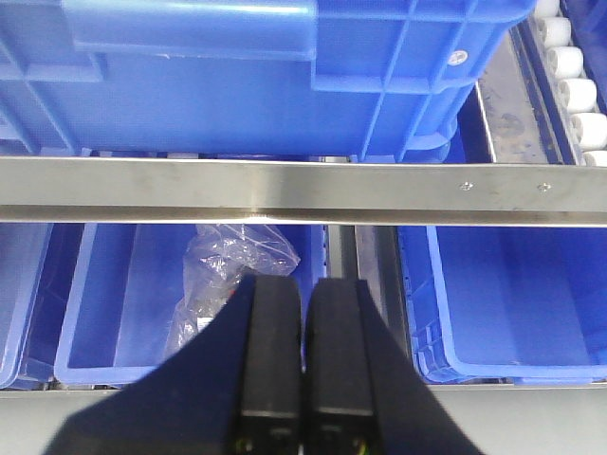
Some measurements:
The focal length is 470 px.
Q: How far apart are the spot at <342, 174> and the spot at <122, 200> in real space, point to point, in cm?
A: Just about 16.8 cm.
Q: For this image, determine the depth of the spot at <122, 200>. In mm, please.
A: Somewhere near 356 mm.
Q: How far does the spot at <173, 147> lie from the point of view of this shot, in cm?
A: Around 31.2 cm.
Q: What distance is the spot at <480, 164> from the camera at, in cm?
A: Maybe 31.0 cm.
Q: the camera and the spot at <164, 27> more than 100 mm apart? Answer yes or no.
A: yes
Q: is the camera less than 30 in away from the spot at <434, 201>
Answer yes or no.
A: yes
